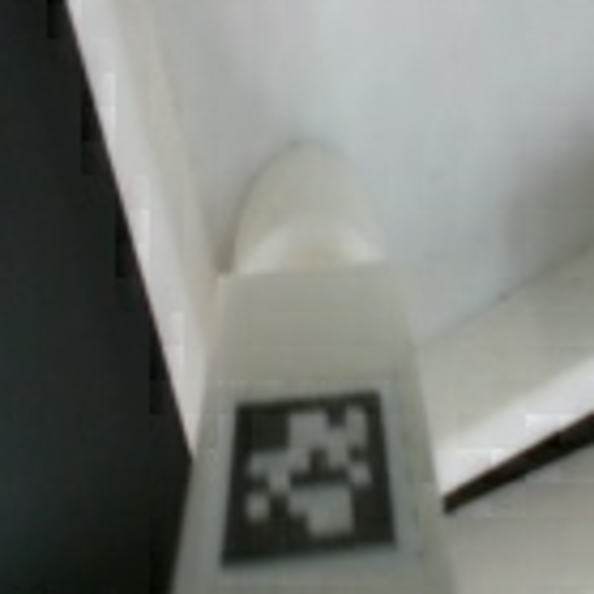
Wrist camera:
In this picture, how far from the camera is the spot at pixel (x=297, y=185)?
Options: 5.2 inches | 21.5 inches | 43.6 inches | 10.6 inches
5.2 inches

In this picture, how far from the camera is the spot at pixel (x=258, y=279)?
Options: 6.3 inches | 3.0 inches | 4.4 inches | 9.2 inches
4.4 inches

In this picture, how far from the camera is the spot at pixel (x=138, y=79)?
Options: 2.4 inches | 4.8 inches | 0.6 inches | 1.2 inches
4.8 inches

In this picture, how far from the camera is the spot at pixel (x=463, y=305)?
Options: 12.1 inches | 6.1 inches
6.1 inches

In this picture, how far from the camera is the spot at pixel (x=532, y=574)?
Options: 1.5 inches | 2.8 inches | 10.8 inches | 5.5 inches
5.5 inches

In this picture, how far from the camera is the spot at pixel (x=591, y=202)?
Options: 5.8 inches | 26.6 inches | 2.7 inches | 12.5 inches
5.8 inches

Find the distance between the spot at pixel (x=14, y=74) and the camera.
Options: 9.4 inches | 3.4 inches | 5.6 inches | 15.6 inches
5.6 inches

